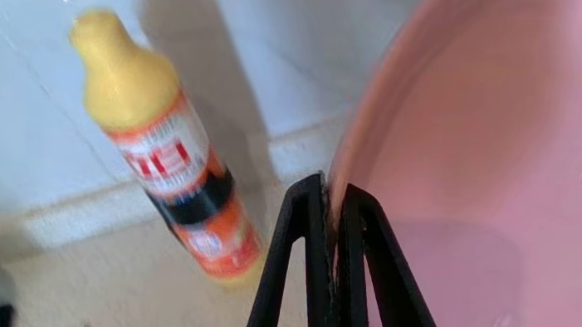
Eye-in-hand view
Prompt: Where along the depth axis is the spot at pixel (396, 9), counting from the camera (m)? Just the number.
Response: 0.423

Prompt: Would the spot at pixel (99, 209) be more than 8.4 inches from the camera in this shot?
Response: yes

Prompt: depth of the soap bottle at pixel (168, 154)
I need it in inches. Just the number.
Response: 12.3

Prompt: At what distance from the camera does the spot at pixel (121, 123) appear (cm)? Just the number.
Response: 29.2

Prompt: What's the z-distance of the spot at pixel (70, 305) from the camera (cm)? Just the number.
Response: 45.3

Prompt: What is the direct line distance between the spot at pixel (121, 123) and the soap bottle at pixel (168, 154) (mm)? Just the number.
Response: 33

